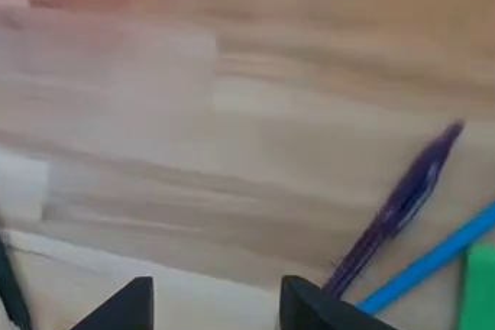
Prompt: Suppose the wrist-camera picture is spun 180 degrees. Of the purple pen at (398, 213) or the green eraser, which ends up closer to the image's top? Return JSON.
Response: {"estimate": "the green eraser"}

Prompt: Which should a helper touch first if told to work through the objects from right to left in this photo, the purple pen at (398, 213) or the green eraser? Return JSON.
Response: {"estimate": "the green eraser"}

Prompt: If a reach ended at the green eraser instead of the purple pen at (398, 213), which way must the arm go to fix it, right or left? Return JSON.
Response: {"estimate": "left"}

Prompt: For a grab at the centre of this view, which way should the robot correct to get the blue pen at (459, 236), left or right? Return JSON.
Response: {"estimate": "right"}

